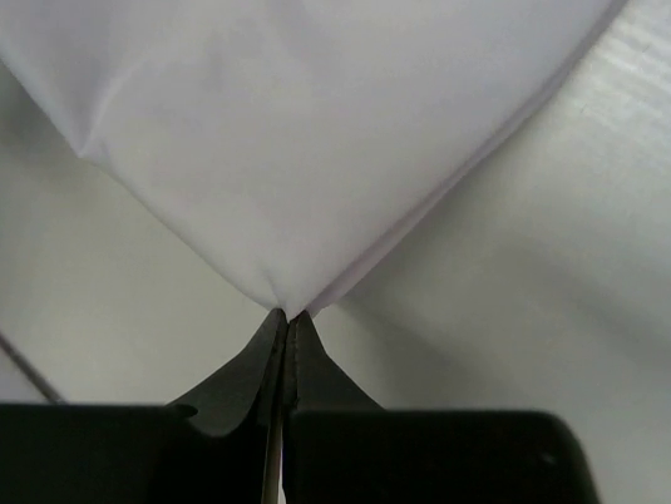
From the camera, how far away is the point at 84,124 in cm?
20.2

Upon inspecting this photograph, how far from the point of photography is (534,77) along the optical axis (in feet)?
0.563

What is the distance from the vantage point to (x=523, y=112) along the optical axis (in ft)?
0.586

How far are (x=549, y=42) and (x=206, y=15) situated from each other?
13.3 cm

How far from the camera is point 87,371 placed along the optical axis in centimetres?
30.8

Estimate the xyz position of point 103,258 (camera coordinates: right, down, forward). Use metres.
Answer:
(-0.138, 0.004, 0.285)

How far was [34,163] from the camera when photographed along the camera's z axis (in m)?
0.299

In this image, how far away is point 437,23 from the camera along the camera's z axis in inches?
6.99

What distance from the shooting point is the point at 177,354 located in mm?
272

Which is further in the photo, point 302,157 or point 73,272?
point 73,272

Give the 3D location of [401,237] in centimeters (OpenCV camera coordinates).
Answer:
(2.6, -0.6, 19.8)

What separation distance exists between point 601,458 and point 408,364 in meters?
0.080

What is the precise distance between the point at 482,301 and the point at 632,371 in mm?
57

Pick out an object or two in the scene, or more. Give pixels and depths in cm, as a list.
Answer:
- cloth (286, 108): 19.7 cm

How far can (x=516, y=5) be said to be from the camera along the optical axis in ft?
0.552

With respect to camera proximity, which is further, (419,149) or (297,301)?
(419,149)

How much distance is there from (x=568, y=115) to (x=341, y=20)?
3.53 inches

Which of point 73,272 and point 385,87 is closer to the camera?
point 385,87
